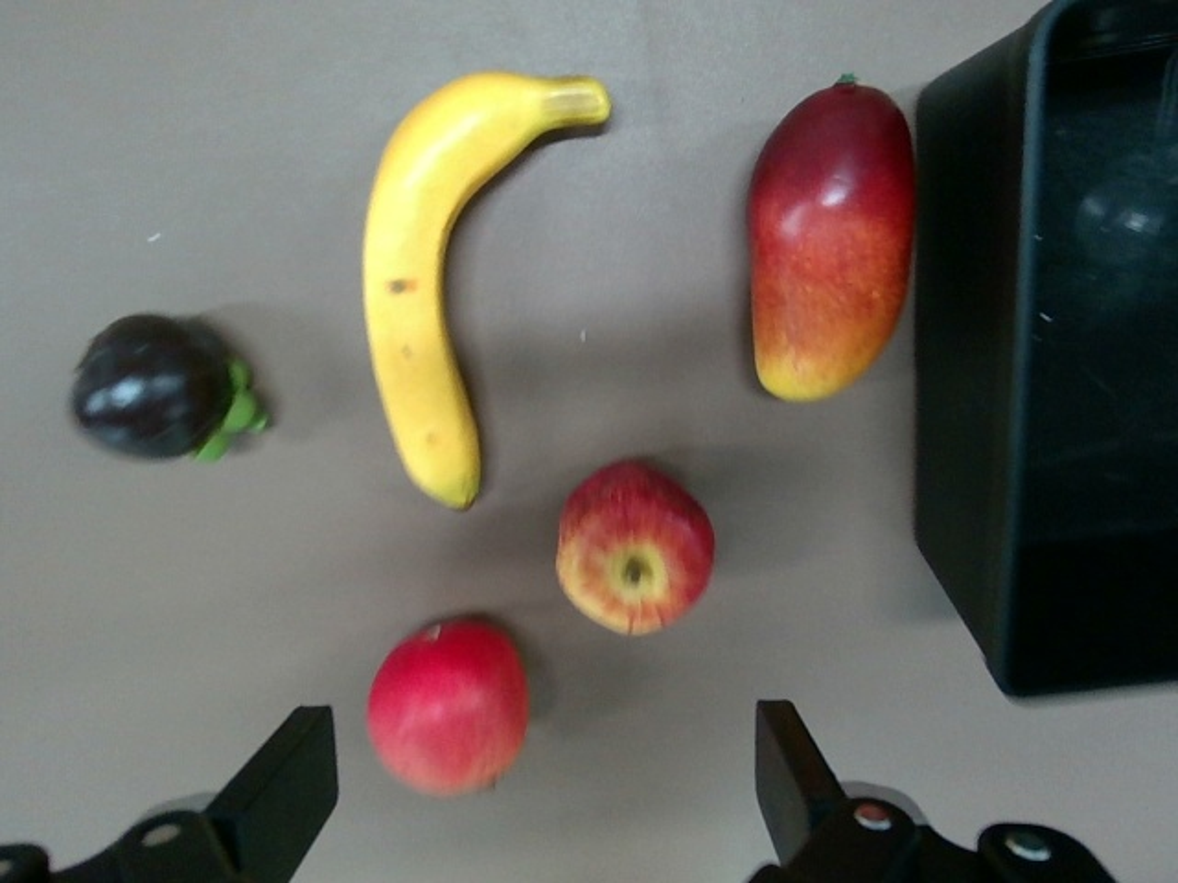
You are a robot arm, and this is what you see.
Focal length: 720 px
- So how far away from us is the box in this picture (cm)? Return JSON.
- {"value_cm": 33}
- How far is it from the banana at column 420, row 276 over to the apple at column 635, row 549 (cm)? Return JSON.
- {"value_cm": 14}
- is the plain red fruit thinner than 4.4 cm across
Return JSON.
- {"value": false}
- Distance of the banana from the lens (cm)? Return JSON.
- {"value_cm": 28}
